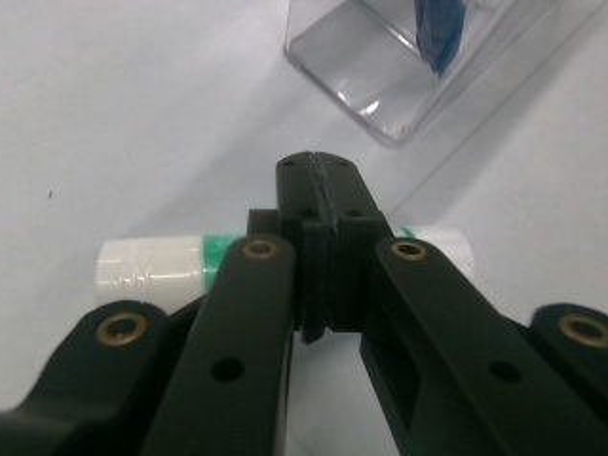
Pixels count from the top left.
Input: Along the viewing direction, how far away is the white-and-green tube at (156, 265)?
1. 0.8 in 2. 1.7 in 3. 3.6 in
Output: 3
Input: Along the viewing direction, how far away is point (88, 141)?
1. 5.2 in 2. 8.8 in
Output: 1
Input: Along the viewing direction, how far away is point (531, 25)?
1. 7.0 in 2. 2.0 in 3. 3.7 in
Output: 1
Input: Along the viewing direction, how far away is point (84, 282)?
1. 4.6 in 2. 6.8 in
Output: 1
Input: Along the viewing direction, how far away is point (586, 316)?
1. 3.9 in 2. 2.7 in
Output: 2
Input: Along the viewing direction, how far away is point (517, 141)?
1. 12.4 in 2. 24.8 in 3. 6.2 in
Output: 3
